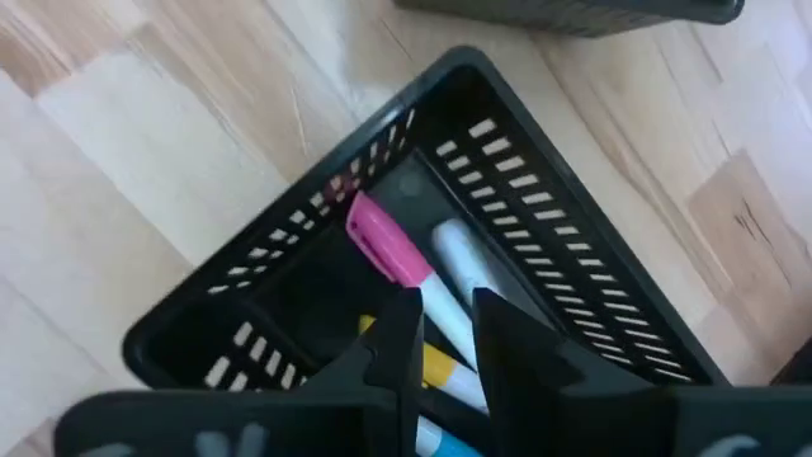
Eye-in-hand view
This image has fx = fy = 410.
Tell the distance of the fingers tips to the pink-capped marker located at <406, 274>. Use cm. A rough figure will do. Number only.

4

